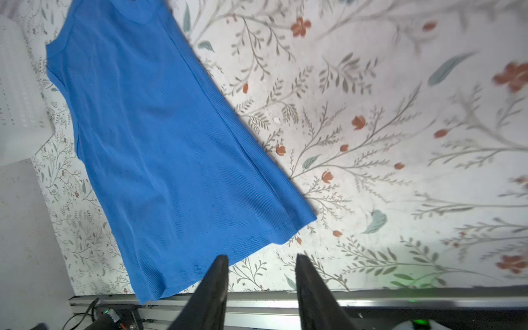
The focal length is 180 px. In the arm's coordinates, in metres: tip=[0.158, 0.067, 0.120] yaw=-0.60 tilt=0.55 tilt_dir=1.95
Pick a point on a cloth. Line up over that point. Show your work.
Cloth: at (197, 197)
Going straight down, the gripper lands at: (310, 191)
Error right in the image ≈ -0.163 m
Error up in the image ≈ -0.031 m
Image right, in the arm's axes = (cos(yaw), sin(yaw)) = (cos(-0.60), sin(-0.60)) = (0.825, -0.565)
Image up, in the arm's axes = (-sin(yaw), cos(yaw)) = (0.565, 0.825)
Move = error right · image right + error up · image up = -0.163 · (0.825, -0.565) + (-0.031) · (0.565, 0.825) = (-0.152, 0.067) m
Goal = tip + move = (0.158, 0.067) + (-0.152, 0.067) = (0.006, 0.134) m
Distance to move = √((-0.152)² + 0.067²) = 0.166 m
Already lined up (within 0.02 m)? 0.166 ≥ 0.02, so no
